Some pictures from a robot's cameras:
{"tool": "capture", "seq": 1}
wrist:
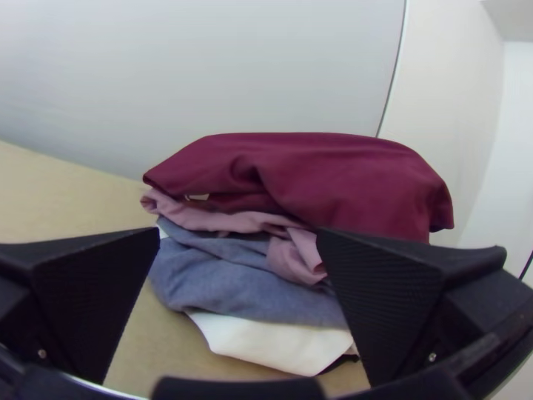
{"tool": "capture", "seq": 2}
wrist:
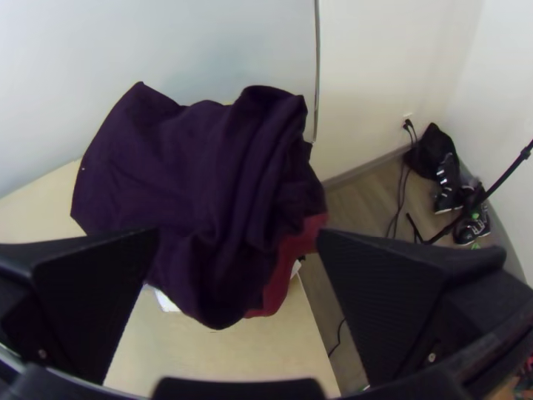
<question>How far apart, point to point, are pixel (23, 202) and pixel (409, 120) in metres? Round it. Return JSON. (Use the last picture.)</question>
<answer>{"answer_m": 1.59}</answer>
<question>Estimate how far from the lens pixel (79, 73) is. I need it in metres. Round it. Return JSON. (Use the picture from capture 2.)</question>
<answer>{"answer_m": 0.39}</answer>
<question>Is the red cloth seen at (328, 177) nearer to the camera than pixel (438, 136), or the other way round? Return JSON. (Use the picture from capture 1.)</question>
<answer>{"answer": "red cloth seen at (328, 177)"}</answer>
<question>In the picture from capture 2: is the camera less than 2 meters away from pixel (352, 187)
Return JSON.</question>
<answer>{"answer": true}</answer>
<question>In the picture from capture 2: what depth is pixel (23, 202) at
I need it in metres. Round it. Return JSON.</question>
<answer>{"answer_m": 0.47}</answer>
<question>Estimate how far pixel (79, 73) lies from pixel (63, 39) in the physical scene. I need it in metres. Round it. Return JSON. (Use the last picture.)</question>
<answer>{"answer_m": 0.09}</answer>
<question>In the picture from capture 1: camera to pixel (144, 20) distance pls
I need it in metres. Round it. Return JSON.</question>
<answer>{"answer_m": 0.42}</answer>
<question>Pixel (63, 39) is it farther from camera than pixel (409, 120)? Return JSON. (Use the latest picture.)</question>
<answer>{"answer": false}</answer>
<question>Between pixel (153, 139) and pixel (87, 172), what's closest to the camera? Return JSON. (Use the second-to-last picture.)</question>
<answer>{"answer": "pixel (87, 172)"}</answer>
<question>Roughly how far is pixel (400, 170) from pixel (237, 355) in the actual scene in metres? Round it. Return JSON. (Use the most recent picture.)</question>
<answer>{"answer_m": 1.44}</answer>
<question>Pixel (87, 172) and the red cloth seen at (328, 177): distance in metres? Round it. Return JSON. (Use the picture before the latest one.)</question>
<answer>{"answer_m": 0.50}</answer>
